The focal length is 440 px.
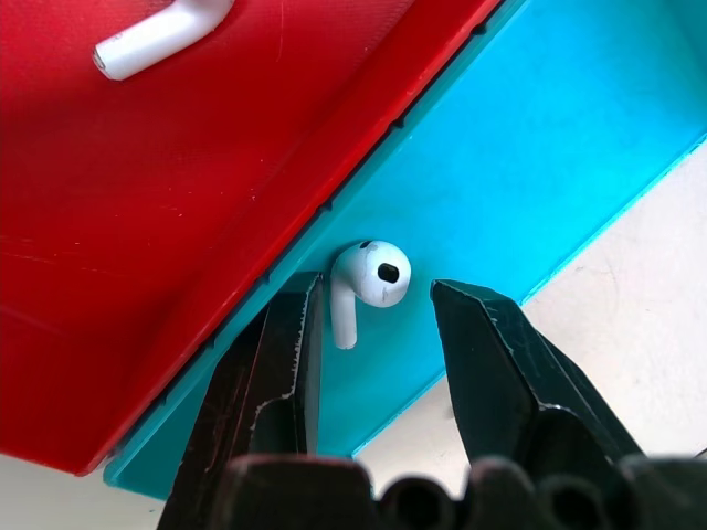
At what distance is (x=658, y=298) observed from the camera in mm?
134

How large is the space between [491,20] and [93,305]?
0.324ft

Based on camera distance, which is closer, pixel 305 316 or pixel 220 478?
pixel 220 478

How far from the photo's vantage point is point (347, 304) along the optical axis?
0.344 feet

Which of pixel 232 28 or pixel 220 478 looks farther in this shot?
pixel 232 28

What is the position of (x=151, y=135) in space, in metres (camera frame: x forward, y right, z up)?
(0.087, -0.039, 0.026)

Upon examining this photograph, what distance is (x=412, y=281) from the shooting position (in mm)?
110

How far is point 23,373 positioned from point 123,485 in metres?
0.031

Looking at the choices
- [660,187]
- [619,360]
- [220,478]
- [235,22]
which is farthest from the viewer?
[619,360]

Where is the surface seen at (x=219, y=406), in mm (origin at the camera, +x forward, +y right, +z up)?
(65, -19, -21)

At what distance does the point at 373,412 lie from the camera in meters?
0.126

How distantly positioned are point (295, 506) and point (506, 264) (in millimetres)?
86

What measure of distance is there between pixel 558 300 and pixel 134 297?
0.112 metres

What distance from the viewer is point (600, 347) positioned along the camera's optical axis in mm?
139

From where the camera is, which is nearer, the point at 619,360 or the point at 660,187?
the point at 660,187

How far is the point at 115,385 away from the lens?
3.79 inches

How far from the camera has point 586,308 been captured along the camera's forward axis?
129mm

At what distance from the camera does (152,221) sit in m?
0.094

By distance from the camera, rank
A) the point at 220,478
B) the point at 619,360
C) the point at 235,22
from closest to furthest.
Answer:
1. the point at 220,478
2. the point at 235,22
3. the point at 619,360

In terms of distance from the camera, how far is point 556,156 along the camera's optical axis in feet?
0.345

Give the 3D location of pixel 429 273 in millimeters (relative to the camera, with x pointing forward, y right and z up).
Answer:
(110, 20, -2)
